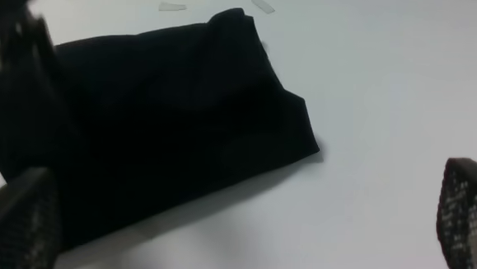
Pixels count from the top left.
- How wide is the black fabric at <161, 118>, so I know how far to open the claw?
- 24.9 cm.
